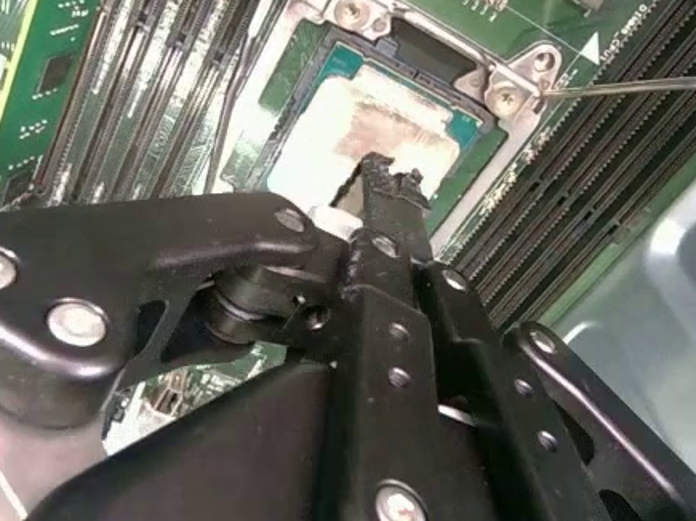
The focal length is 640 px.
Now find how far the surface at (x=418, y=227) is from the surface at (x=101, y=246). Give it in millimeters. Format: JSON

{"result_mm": 82}

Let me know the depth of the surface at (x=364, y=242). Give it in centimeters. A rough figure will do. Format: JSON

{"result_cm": 12}

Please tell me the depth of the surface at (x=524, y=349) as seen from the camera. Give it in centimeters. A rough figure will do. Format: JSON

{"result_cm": 12}

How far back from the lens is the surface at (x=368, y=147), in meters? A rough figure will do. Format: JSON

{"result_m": 0.17}

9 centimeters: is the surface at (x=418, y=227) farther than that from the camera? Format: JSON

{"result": true}

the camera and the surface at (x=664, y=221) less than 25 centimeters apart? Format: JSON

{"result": true}

